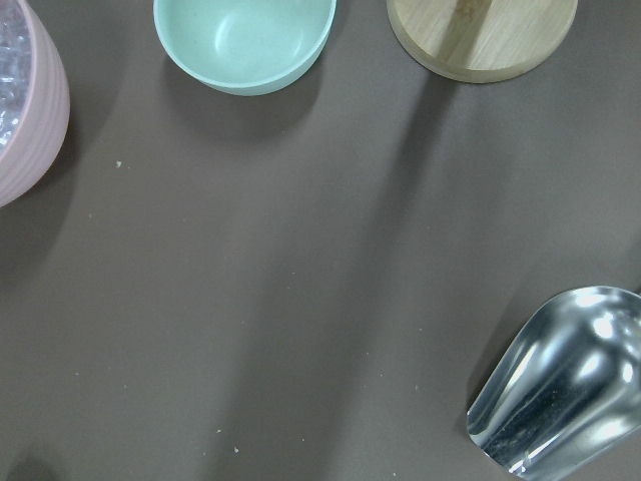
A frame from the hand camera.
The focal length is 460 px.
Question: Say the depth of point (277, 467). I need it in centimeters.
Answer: 34.5 cm

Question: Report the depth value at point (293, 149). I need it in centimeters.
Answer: 37.5 cm

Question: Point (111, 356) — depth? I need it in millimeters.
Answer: 367 mm

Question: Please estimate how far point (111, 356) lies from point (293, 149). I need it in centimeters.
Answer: 21.9 cm

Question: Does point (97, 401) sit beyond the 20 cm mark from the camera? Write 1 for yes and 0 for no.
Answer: 1

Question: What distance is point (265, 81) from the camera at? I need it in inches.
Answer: 12.7 in

